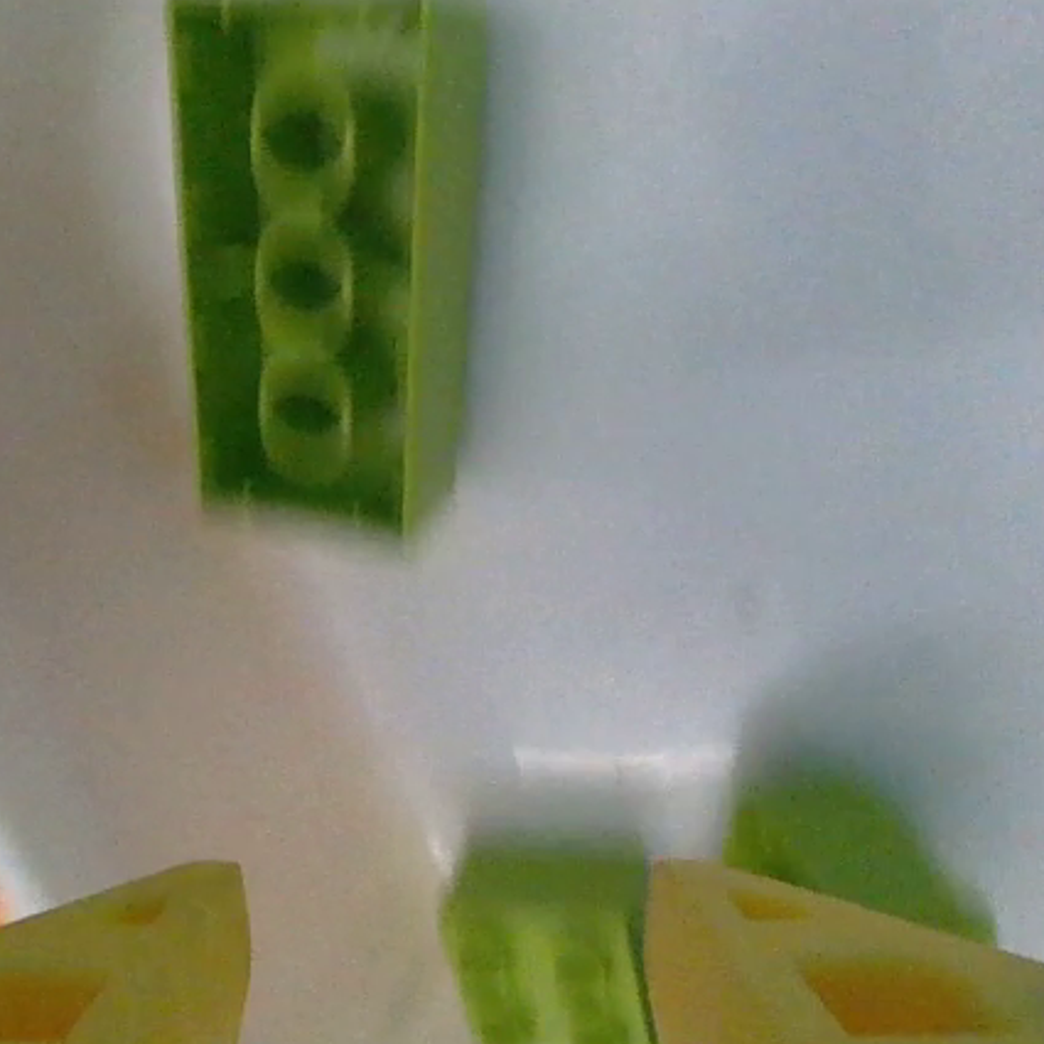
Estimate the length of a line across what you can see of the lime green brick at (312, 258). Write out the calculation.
True span ≈ 3.8 cm
Opposite edges: (184, 257), (474, 261)
Span in the image = √((474 - 184)² + (261 - 257)²) = 290 px
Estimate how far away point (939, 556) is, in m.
0.13
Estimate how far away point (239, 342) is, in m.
0.13
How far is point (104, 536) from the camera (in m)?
0.13
